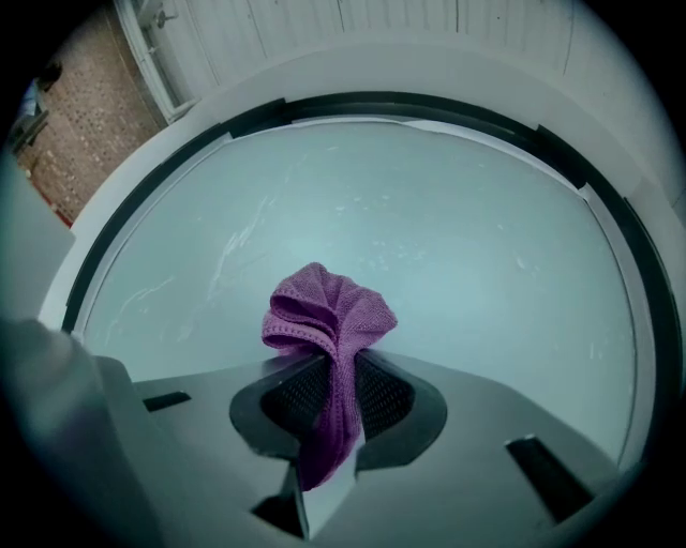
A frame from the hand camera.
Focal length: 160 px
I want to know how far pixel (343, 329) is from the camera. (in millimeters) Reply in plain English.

99 mm, roughly.

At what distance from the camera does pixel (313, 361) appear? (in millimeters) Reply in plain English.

About 84 mm.

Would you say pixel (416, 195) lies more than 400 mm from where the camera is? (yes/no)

No.

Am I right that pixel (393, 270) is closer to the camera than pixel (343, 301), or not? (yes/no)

No.

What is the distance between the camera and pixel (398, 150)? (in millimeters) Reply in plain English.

Close to 268 mm.

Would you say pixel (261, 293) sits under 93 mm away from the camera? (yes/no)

No.

